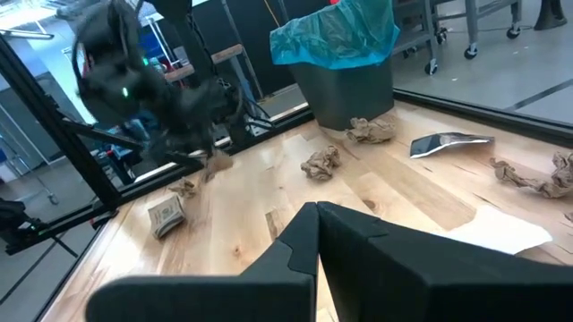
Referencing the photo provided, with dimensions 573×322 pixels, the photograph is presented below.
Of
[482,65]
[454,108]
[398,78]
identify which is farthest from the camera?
[398,78]

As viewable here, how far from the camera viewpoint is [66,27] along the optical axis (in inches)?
159.17

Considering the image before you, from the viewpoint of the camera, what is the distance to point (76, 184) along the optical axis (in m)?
3.656

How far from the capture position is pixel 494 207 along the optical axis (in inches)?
11.74

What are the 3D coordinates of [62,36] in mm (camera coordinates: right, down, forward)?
(-3149, -1782, 4000)

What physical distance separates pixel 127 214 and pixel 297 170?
419 millimetres

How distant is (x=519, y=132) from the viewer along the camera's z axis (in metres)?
0.384

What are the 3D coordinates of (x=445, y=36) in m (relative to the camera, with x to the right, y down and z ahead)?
(2.069, -1.674, 3.766)

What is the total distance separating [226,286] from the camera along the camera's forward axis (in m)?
0.034

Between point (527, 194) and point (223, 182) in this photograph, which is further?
point (223, 182)

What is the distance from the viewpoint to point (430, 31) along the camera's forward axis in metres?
3.127

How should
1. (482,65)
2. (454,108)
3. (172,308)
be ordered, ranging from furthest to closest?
(482,65) > (454,108) > (172,308)

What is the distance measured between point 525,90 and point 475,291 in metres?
2.674

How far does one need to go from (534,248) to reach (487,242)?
3.3 centimetres

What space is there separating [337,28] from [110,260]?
22.50 inches

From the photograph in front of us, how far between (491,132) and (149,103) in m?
0.511

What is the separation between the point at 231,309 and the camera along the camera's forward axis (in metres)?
0.034

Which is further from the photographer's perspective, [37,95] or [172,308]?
[37,95]

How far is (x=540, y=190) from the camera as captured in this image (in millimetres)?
290

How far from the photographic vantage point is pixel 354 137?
0.550 m

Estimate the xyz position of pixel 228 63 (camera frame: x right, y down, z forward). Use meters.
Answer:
(-0.556, -0.941, 2.725)

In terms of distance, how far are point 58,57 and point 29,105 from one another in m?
4.533

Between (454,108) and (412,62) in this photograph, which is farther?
(412,62)
